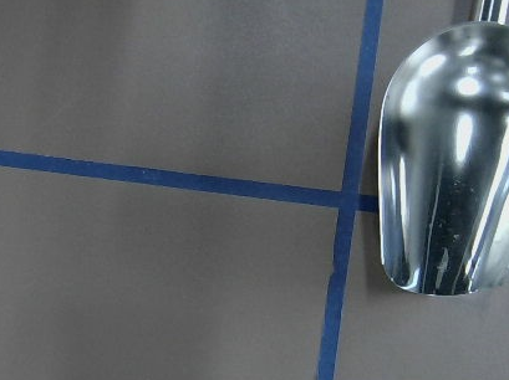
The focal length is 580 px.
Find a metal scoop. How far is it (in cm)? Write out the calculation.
Position in the image: (477, 104)
Edges: (418, 292), (504, 25)
Span in pixels = √((504 - 418)² + (292 - 25)²) = 281 px
True span ≈ 14.8 cm
Distance from the camera = focal length × true span / span in pixels = 580 × 14.8 / 281 = 30.5 cm
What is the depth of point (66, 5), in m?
0.368
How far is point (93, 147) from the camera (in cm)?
36.0
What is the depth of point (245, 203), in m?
0.350
